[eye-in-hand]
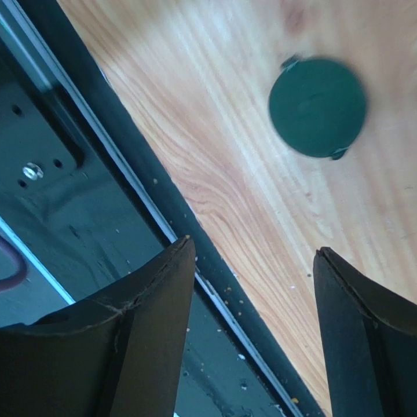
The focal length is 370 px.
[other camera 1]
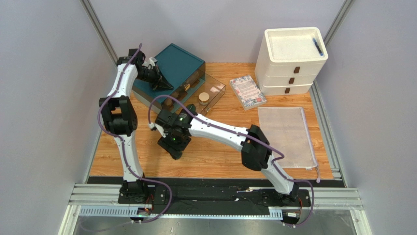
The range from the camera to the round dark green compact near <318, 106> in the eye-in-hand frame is 200mm.
